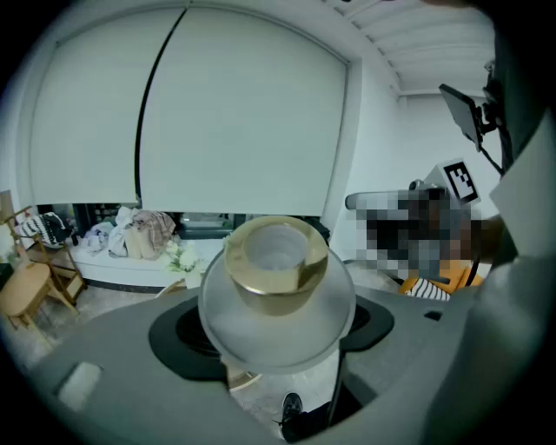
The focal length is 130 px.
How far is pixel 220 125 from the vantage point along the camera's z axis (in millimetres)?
774

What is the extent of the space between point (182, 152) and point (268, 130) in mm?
660

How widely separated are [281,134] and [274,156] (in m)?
0.200

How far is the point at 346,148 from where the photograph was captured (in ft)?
3.810

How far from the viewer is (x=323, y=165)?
119.2 cm

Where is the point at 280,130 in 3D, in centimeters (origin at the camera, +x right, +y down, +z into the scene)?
(1.5, -72.6, 93.5)

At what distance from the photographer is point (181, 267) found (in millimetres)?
368

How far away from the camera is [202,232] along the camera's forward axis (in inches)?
45.30

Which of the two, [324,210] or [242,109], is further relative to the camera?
[324,210]

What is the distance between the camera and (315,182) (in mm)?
1226

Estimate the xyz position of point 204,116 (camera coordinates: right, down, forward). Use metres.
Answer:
(-0.520, -0.735, 0.710)

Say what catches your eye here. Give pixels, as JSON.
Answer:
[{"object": "container", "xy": [276, 301]}]

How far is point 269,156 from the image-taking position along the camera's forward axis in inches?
38.81

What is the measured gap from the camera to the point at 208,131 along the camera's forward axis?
76.1 cm

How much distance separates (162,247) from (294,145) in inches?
51.43

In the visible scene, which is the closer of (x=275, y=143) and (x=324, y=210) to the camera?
(x=275, y=143)

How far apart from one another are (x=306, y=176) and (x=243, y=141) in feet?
2.041

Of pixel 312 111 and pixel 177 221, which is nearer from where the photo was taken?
pixel 312 111
